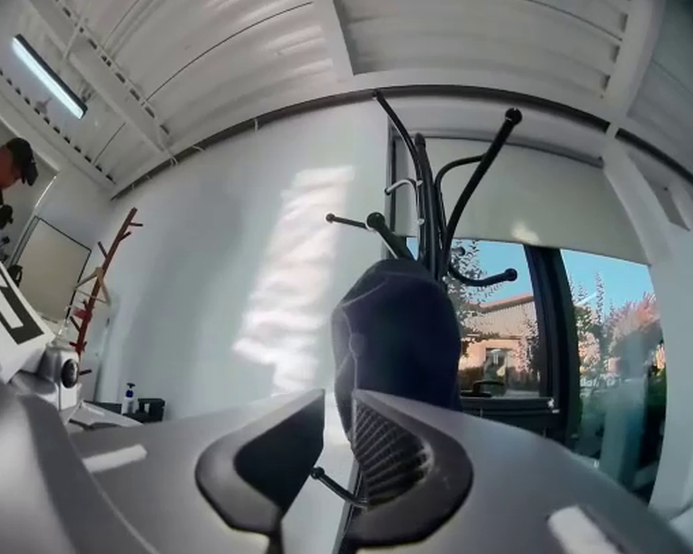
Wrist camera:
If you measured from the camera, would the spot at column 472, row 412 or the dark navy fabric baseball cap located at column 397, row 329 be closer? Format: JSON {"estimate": "dark navy fabric baseball cap located at column 397, row 329"}
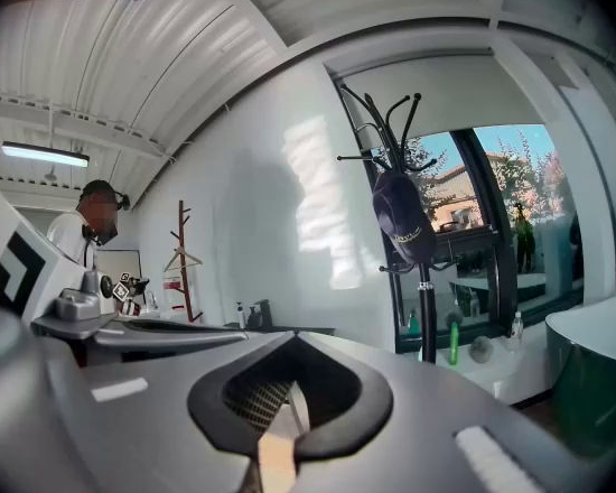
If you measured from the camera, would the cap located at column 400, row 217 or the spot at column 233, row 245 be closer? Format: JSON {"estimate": "cap located at column 400, row 217"}
